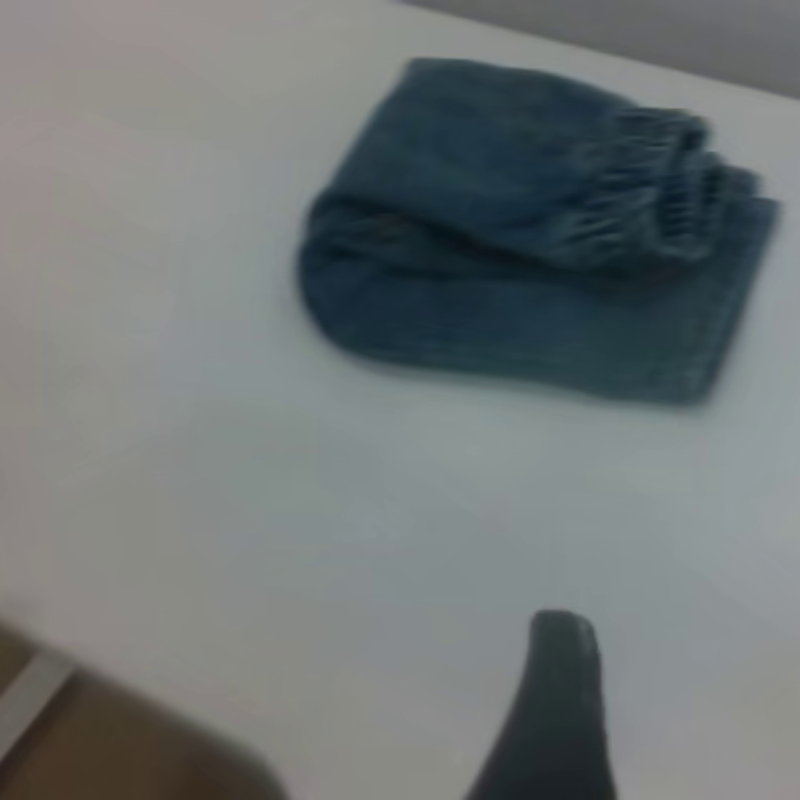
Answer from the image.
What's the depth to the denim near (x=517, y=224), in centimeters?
61.0 cm.
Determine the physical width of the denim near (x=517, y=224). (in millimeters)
275 mm.
